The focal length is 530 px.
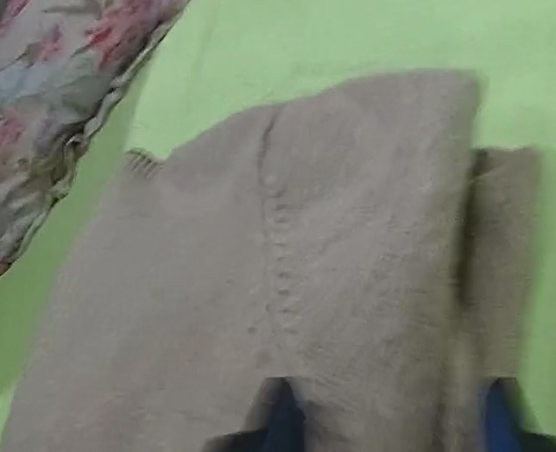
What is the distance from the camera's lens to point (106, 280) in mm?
235

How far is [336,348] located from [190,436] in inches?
2.02

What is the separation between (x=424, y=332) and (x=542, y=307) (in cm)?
4.8

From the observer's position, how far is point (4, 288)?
0.499 m

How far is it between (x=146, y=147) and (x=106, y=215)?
130mm

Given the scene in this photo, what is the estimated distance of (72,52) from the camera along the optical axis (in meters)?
0.492

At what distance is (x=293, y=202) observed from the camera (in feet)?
0.589

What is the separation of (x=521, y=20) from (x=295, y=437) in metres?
0.199

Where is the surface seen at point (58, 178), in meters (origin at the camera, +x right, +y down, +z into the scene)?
(-0.233, -0.050, 0.527)

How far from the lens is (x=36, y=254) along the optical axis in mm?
486

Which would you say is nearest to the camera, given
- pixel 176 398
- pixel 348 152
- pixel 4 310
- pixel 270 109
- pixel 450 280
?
pixel 450 280

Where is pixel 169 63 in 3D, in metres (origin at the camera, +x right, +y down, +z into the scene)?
(-0.099, -0.142, 0.449)

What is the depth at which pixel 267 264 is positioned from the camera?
0.551ft

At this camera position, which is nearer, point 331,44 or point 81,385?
point 81,385

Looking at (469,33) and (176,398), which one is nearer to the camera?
(176,398)

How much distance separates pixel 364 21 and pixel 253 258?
0.596 feet

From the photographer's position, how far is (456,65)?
22.3 cm

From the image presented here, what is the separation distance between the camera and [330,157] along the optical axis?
183 millimetres

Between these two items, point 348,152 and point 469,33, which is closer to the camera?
point 348,152

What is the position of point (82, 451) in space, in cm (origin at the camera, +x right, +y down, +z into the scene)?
(-7.2, 7.7, 16.7)

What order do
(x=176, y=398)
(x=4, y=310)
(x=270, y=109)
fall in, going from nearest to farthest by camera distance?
(x=176, y=398) < (x=270, y=109) < (x=4, y=310)

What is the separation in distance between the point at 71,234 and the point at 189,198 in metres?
0.250

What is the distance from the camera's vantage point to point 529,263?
0.151m
